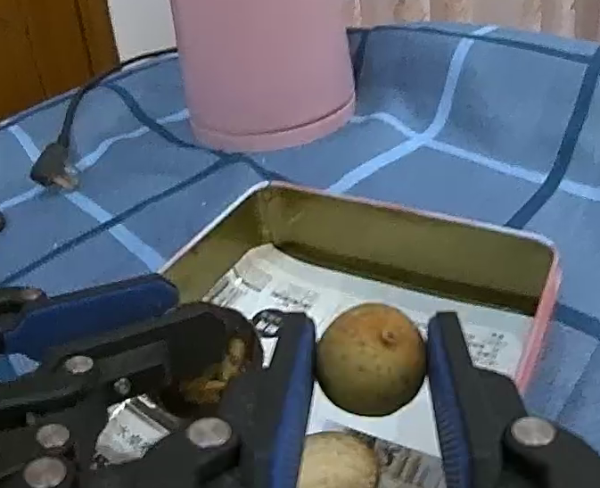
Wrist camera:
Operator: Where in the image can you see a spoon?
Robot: I can't tell, because I don't see any spoon.
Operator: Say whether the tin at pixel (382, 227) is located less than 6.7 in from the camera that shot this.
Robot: no
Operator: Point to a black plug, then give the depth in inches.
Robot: (53, 174), 15 in
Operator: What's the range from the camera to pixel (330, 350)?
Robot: From where the picture was taken, pixel (330, 350) is about 4 in away.
